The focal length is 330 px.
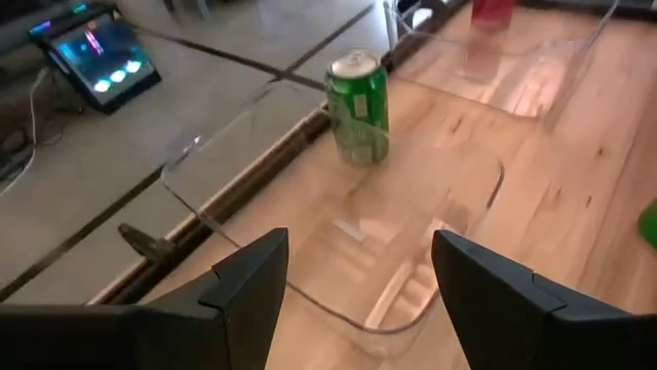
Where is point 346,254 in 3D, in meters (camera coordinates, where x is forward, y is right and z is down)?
(0.337, 0.015, 0.067)

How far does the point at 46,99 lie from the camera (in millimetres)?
2330

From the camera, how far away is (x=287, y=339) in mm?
292

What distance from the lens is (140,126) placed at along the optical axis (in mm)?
2116

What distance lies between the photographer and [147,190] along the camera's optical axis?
1.721m

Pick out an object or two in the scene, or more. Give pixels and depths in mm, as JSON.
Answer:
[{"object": "green can", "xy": [358, 108], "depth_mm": 341}]

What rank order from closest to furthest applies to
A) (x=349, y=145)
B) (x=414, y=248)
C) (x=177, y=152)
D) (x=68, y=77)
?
(x=414, y=248)
(x=349, y=145)
(x=177, y=152)
(x=68, y=77)

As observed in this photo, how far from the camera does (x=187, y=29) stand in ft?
9.923

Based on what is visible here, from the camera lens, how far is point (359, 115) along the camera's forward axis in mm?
347

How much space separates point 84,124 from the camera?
7.366ft

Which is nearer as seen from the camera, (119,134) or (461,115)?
(461,115)

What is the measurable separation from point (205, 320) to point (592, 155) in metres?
0.448

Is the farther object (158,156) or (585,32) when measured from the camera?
(158,156)

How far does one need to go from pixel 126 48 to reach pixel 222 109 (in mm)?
889

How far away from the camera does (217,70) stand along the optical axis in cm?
242.4

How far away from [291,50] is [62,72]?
147.9 centimetres

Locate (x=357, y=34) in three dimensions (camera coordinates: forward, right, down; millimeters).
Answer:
(2449, 192, -1135)

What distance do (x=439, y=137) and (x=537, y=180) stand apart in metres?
0.121
